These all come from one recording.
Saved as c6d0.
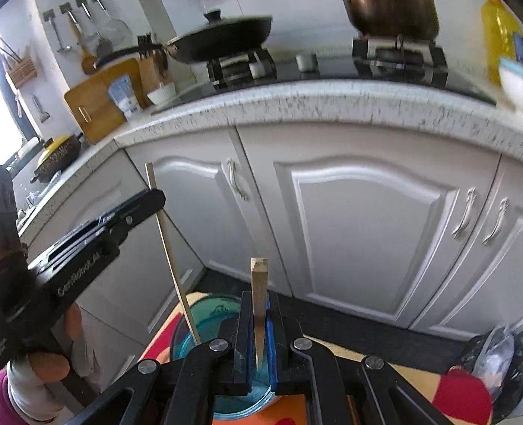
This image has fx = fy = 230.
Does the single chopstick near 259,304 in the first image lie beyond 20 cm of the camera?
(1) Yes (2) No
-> 2
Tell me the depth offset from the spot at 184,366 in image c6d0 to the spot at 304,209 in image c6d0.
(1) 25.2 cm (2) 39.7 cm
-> 2
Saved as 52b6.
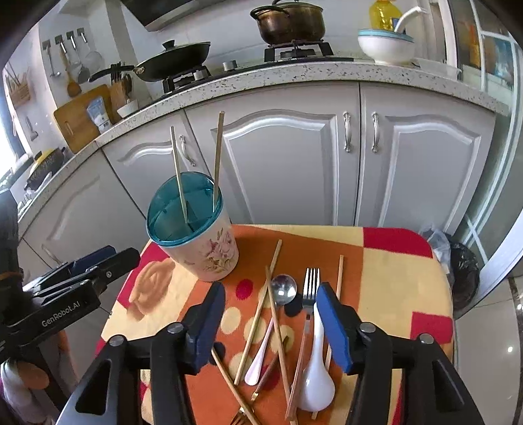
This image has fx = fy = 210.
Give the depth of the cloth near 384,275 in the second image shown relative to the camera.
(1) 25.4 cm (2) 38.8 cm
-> 1
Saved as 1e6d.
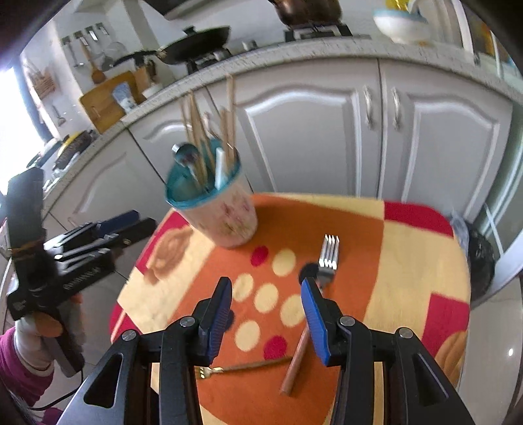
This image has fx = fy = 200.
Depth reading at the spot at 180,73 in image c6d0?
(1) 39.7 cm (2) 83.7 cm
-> 2
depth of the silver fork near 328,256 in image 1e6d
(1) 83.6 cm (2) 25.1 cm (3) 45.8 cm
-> 2
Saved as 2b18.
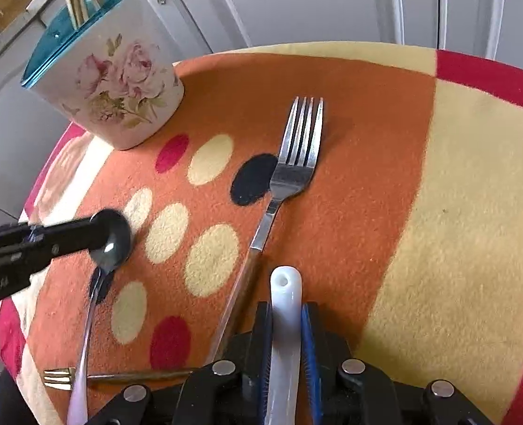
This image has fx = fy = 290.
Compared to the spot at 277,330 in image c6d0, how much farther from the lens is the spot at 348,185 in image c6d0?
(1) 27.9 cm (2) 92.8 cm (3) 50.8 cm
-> 1
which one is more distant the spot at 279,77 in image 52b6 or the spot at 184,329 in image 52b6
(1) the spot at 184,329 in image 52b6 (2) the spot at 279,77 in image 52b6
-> 2
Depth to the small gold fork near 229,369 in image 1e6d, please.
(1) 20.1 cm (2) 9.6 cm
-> 1
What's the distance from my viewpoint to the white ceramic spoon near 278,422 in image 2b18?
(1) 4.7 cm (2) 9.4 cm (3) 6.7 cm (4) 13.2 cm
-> 2
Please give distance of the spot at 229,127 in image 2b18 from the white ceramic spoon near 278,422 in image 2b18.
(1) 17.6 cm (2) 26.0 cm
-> 1
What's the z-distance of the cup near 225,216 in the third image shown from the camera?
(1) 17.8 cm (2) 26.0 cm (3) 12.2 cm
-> 2
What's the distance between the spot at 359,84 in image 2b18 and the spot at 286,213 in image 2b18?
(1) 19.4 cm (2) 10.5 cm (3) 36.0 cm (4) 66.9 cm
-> 2
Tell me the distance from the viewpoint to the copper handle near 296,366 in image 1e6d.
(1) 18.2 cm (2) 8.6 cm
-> 1
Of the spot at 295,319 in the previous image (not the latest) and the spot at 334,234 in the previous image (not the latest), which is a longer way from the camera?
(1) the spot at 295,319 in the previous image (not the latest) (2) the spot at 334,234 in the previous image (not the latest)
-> 2
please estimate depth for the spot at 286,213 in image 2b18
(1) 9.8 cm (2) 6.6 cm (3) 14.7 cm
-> 3
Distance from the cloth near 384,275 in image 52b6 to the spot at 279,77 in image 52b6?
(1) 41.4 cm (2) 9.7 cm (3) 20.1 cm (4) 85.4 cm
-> 1
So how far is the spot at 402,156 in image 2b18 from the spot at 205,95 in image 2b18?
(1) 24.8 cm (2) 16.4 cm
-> 2
